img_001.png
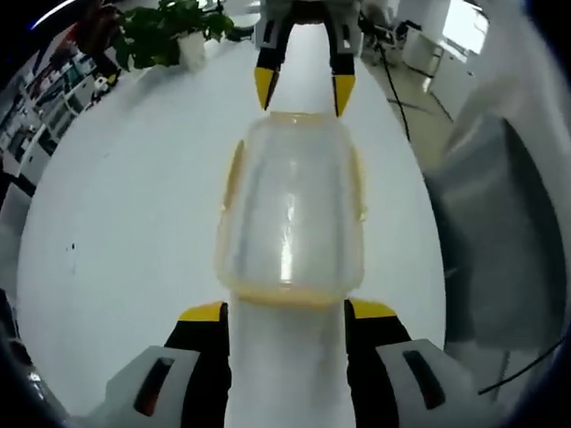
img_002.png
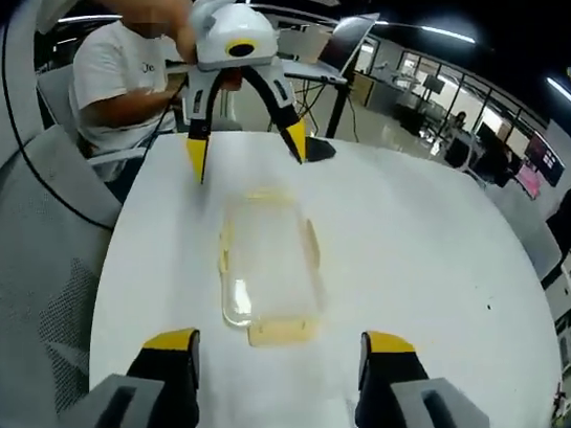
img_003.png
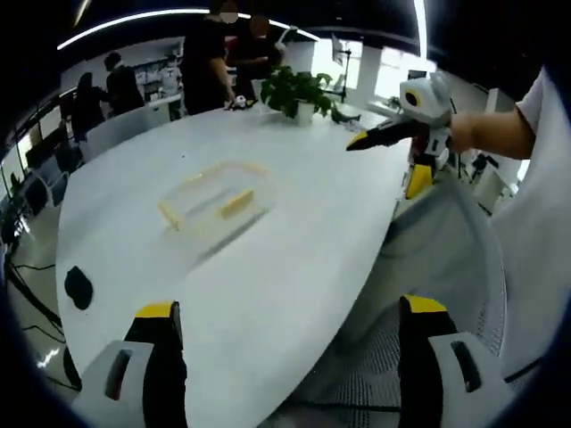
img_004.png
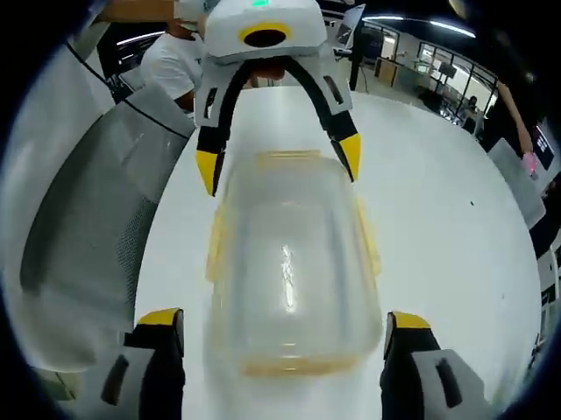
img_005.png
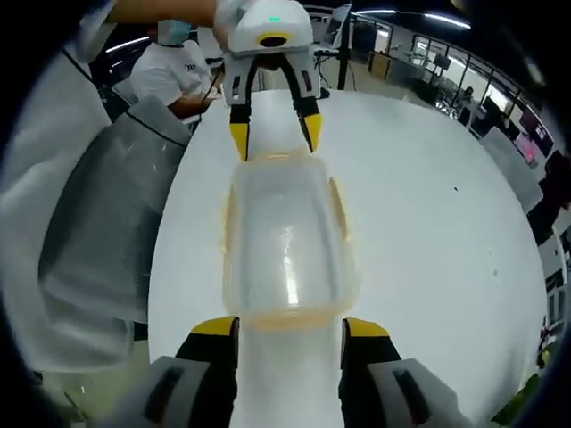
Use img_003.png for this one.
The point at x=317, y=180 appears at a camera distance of 0.46 metres.
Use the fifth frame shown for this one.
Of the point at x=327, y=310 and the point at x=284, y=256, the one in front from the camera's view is the point at x=327, y=310.
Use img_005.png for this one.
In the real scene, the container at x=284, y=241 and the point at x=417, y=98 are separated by 4.74 metres, point to point.
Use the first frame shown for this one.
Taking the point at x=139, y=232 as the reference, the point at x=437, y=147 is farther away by 1.23 metres.
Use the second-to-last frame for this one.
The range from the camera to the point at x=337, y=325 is 0.15 metres.
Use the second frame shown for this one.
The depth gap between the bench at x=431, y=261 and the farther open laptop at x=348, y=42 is 0.17 metres.
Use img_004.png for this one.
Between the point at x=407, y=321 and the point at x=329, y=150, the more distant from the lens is the point at x=329, y=150.
